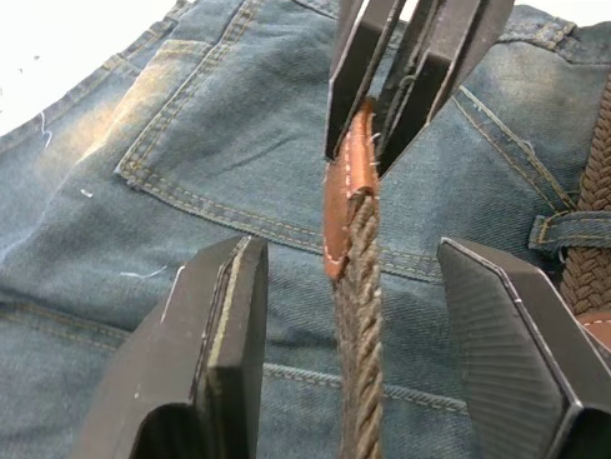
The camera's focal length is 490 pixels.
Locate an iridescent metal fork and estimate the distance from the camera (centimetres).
I can't tell, because I don't see any iridescent metal fork.
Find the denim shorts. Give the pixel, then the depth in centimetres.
x=100, y=191, 21.0 cm
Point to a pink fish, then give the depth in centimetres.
I can't tell, because I don't see any pink fish.
